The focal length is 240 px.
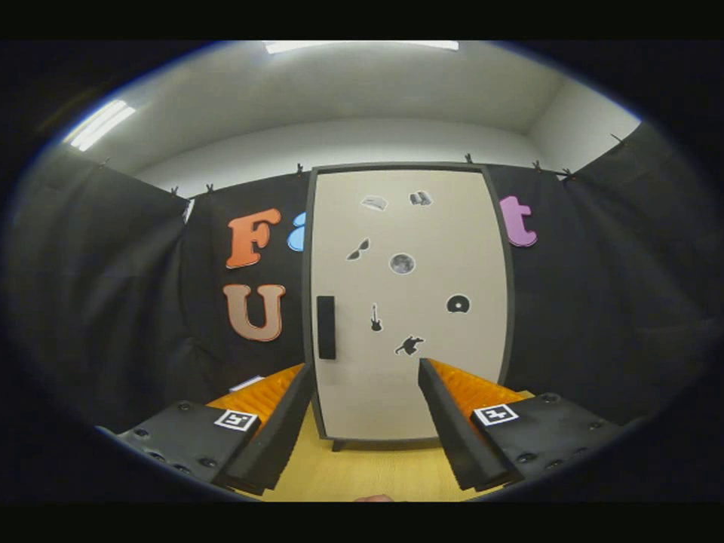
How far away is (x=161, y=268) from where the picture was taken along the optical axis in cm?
86.8

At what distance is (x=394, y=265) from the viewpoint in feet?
1.64

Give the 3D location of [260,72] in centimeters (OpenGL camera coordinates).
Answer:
(-88.1, 174.0, -134.1)

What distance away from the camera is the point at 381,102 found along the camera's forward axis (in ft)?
6.51

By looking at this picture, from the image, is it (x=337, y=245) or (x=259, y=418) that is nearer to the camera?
(x=259, y=418)

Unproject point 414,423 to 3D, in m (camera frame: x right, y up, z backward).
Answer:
(0.120, -0.344, -0.443)

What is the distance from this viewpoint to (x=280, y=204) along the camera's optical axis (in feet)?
3.52

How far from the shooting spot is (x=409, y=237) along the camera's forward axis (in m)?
0.51

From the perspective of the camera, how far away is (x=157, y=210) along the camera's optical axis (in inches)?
33.32

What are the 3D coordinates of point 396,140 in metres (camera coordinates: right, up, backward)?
(0.365, 1.357, -2.179)

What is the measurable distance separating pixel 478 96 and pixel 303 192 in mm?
2283

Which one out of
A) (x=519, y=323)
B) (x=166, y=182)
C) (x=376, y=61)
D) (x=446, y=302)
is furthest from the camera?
(x=166, y=182)

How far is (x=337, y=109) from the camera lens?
6.714 ft

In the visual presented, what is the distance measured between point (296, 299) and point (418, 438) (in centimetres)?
69.1

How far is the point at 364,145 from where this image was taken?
2.15m

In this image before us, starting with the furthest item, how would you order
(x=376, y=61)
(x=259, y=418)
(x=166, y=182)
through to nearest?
1. (x=166, y=182)
2. (x=376, y=61)
3. (x=259, y=418)

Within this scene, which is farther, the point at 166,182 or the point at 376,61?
the point at 166,182

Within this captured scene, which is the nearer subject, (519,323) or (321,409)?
(321,409)

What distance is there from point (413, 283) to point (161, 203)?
4.239ft

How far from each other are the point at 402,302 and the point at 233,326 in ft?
2.67

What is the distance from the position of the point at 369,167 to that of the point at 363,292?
30.0 cm

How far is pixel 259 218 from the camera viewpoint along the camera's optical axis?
1.04m

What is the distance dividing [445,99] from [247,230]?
93.12 inches
